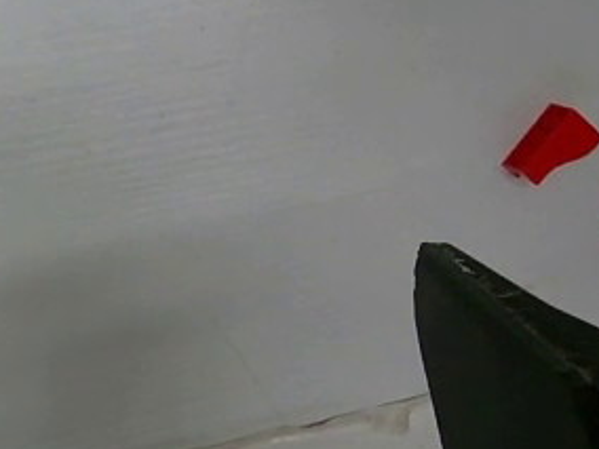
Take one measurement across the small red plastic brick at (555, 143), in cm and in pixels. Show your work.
True span ≈ 3.2 cm
Edges: (522, 176), (582, 117)
Apparent span = √((582 - 522)² + (176 - 117)²) = 84 px
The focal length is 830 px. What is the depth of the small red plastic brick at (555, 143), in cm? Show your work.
Depth = focal length · true span / apparent span = 830 · 3.2 / 84 = 31.6 cm
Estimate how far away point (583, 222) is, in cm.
34.6
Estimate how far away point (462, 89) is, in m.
0.32
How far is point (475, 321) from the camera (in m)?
0.12
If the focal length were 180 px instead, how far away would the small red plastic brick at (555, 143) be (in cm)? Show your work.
Depth = focal length · true span / apparent span = 180 · 3.2 / 84 = 6.9 cm
